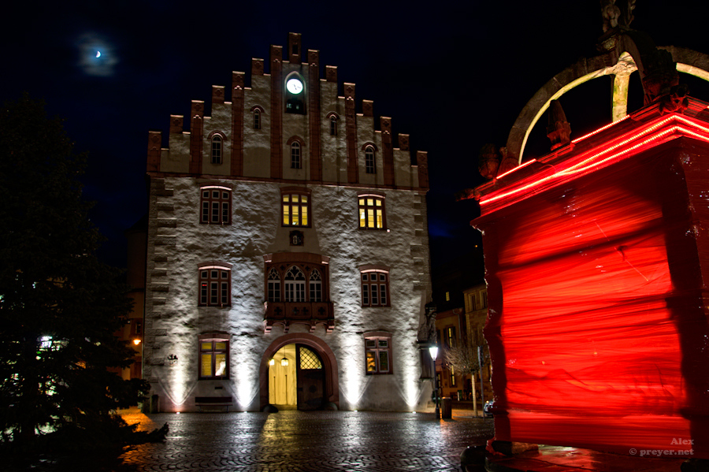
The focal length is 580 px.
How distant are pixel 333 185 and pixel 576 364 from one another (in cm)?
2153

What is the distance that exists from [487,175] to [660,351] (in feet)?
9.52

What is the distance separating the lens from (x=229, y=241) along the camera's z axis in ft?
81.5

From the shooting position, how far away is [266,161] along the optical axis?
85.7 feet

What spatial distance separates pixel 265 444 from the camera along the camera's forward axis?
39.0ft

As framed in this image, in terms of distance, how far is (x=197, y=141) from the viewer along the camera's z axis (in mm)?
25562

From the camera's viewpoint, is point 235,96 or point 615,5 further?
point 235,96

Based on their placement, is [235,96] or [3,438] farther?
[235,96]

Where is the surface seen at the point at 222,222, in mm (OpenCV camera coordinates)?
(-5658, -574, 25000)

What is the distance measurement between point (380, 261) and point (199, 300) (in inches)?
316

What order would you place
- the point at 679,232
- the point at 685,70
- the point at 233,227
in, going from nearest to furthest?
the point at 679,232
the point at 685,70
the point at 233,227

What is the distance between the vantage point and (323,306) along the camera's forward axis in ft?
81.4

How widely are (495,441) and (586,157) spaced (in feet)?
10.4

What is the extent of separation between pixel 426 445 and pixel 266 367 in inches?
544

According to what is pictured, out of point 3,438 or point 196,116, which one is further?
point 196,116

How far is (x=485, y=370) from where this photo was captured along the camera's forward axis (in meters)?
39.0

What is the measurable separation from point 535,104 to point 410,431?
33.5 feet

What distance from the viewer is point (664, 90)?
494 cm

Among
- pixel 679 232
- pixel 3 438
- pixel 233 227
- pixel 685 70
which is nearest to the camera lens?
pixel 679 232

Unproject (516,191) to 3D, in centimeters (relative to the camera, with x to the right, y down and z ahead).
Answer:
(180, -49, 650)

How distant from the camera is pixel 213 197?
994 inches

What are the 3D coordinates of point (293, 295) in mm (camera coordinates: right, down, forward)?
(-2629, 2544, 25109)

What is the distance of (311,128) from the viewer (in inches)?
1059
